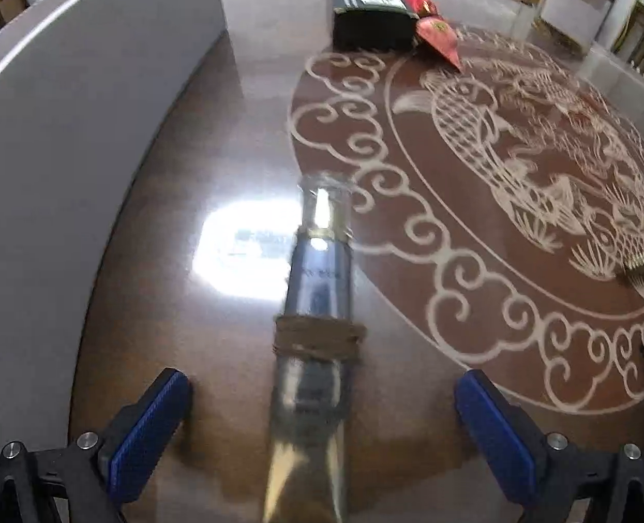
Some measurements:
point (87, 137) depth - 3.9 inches
farther target (point (326, 224), point (165, 407)) - Point (326, 224)
point (558, 420) z distance from camera - 3.7 inches
3D dist point (558, 420) to point (165, 407) - 6.0 inches
